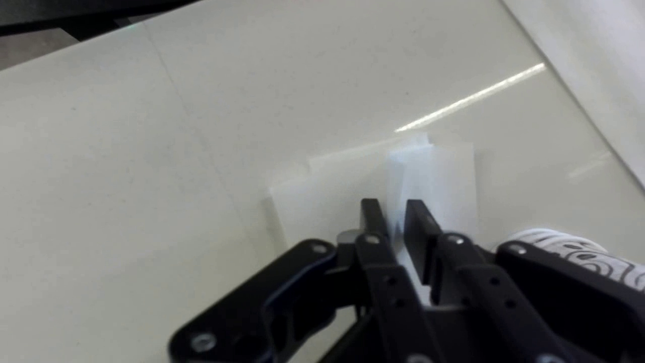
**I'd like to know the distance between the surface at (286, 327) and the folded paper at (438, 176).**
About 126 mm.

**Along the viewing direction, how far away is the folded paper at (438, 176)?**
I'd say 197 mm.

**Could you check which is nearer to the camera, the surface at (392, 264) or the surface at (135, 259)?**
Looks like the surface at (392, 264).

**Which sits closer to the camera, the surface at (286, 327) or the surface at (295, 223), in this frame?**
the surface at (286, 327)

